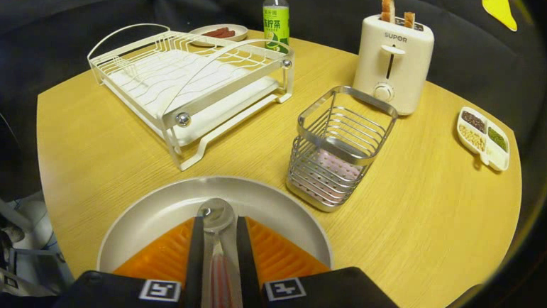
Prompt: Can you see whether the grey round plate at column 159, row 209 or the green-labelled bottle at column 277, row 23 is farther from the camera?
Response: the green-labelled bottle

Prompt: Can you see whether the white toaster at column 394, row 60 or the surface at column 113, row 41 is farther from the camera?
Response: the surface at column 113, row 41

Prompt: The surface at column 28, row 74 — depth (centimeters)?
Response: approximately 48.9 centimeters

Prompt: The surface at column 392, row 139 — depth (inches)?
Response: approximately 12.8 inches

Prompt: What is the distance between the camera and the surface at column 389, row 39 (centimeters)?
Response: approximately 27.3 centimeters

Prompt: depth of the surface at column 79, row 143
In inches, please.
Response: approximately 11.6 inches

